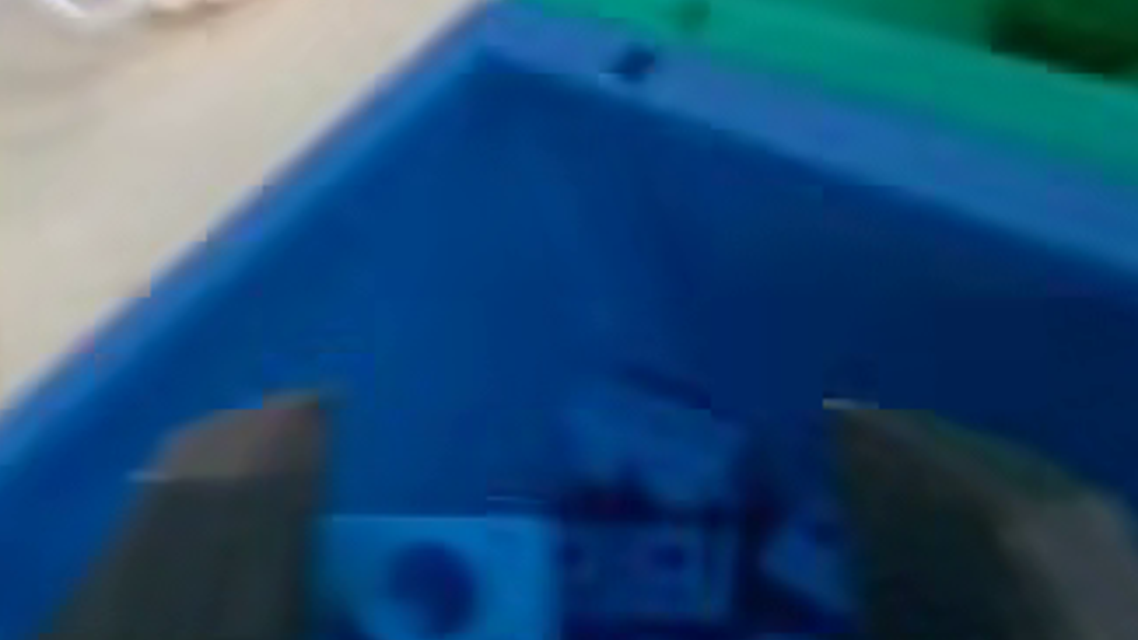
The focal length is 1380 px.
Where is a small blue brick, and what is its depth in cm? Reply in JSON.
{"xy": [639, 442], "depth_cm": 21.4}
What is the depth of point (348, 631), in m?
0.095
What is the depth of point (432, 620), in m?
0.096
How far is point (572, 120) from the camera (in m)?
0.185
